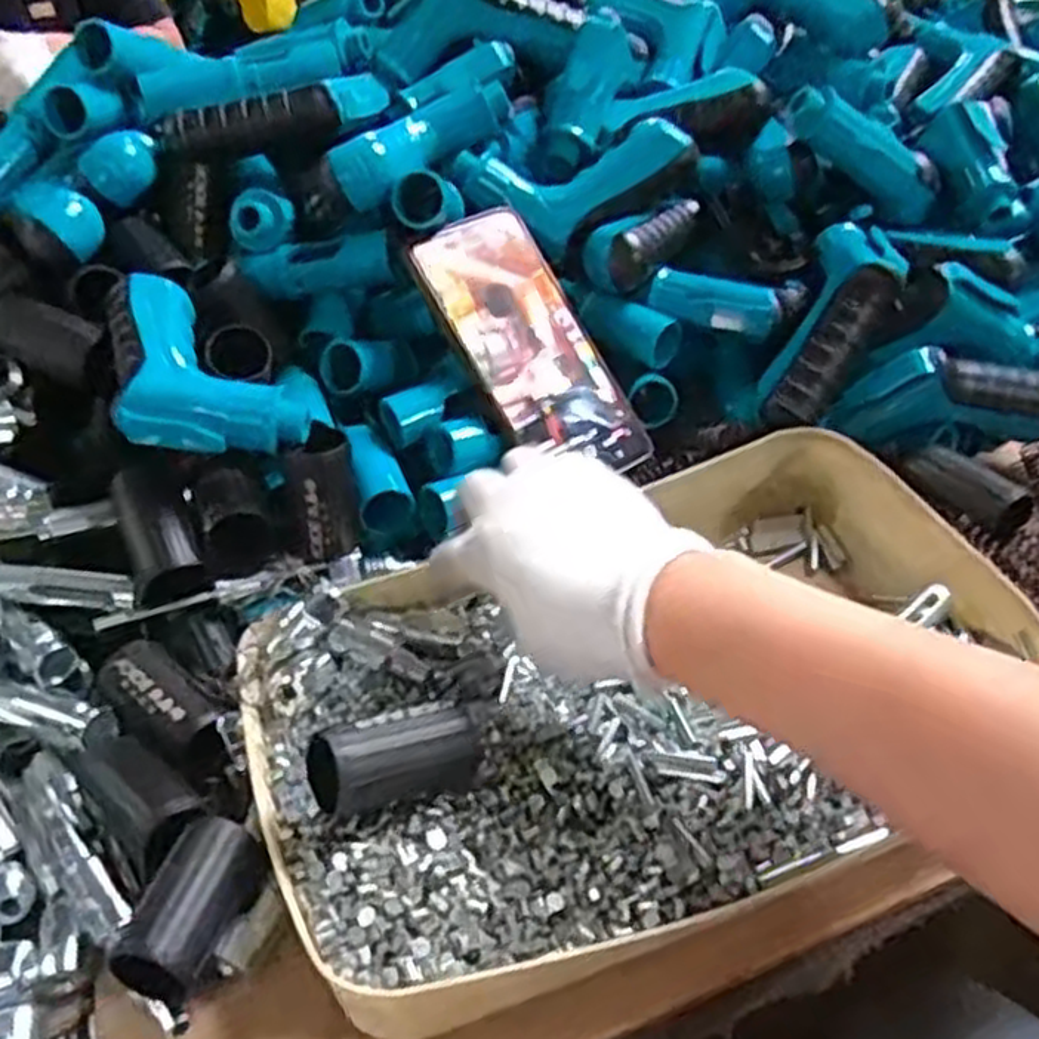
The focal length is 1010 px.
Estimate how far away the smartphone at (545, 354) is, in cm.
56.1
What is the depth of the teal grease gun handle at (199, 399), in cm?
51.0
